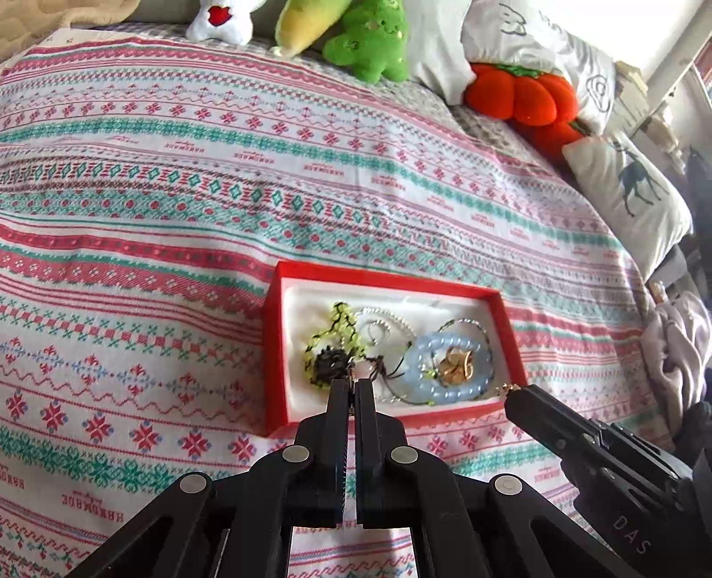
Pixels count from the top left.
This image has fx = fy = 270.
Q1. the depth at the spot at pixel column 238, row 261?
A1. About 8.7 inches.

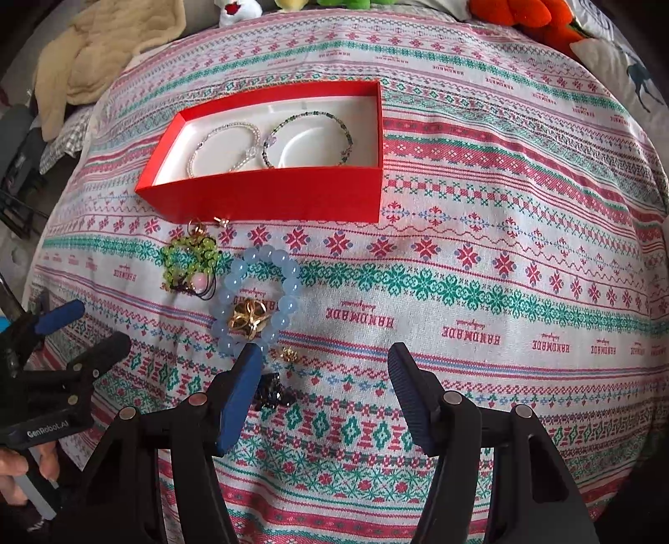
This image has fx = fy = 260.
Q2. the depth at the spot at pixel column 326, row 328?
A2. About 6.1 inches.

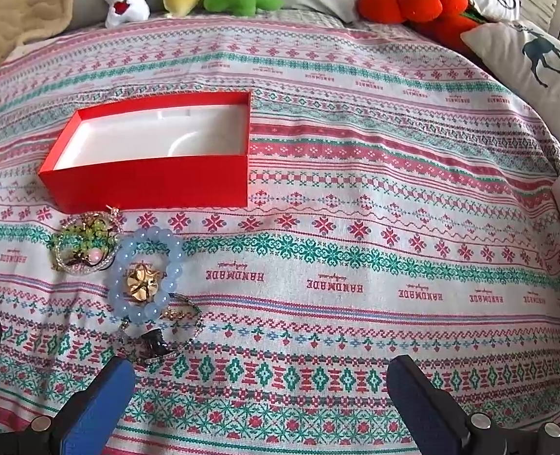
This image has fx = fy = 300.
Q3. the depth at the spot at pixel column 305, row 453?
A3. About 5.3 inches.

